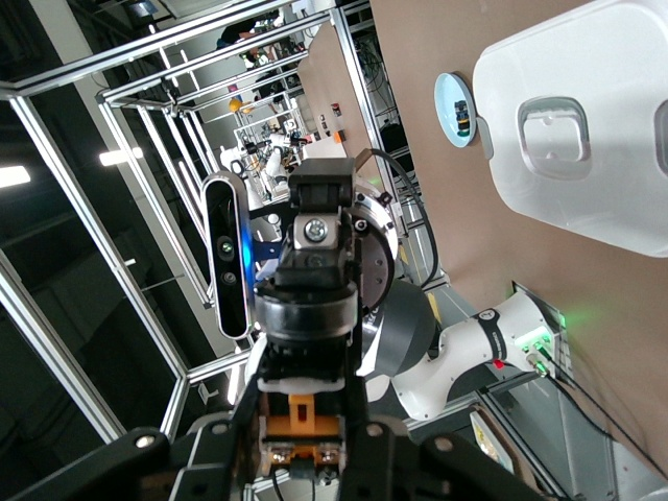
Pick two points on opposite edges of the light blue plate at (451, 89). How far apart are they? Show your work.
Physical span ≈ 17.8 cm
Edge pixels: (446, 74), (464, 145)
Span in the image = sqrt((464 - 446)^2 + (145 - 74)^2) = 73 px
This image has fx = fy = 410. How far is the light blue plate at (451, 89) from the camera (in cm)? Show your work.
Distance = focal length * physical span / span in the image = 410 * 17.8 / 73 = 100.0 cm
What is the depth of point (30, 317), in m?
0.95
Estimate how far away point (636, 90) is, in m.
0.34
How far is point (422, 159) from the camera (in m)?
1.45
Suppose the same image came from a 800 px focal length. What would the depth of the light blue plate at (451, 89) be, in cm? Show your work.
Distance = focal length * physical span / span in the image = 800 * 17.8 / 73 = 195.1 cm
